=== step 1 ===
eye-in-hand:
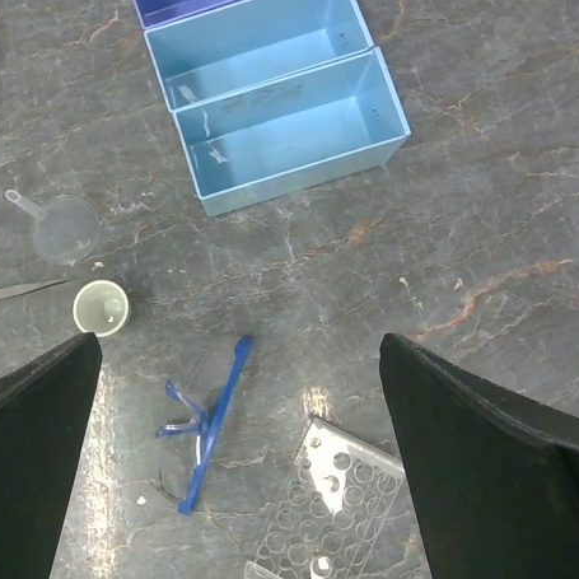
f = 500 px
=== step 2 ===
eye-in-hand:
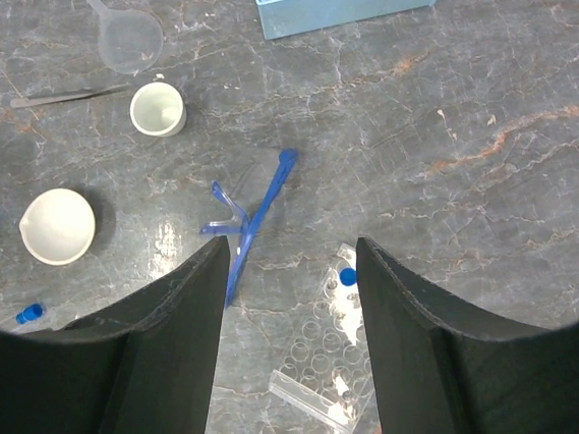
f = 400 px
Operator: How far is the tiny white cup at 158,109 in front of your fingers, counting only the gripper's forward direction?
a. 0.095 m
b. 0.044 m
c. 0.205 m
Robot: c.
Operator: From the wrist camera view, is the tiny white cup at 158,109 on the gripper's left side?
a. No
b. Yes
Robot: b.
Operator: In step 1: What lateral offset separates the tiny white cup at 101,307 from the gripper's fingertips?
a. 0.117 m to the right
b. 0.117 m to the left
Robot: b.
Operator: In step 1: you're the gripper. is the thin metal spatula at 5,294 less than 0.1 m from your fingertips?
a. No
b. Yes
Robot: a.
